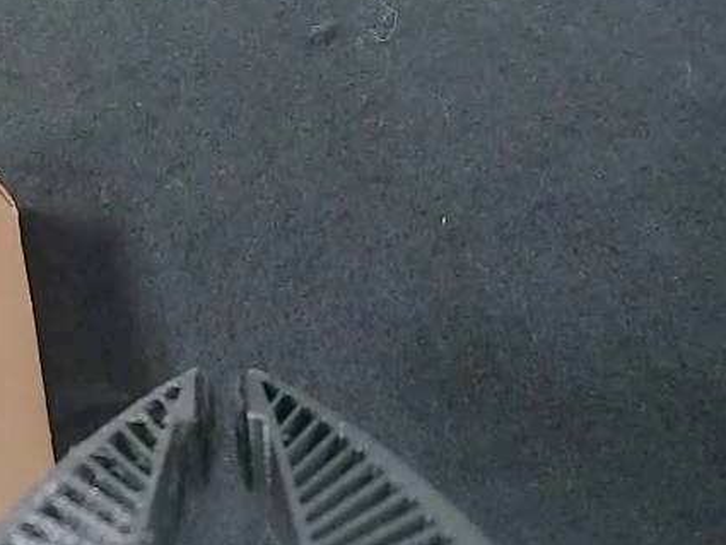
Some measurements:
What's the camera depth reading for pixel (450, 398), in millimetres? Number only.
198
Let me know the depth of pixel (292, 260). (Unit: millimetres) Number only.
219
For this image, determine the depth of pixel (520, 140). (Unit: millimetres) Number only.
229
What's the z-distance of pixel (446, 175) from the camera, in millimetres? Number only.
226
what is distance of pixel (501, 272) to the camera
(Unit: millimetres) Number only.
212
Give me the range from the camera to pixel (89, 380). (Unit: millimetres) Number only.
210
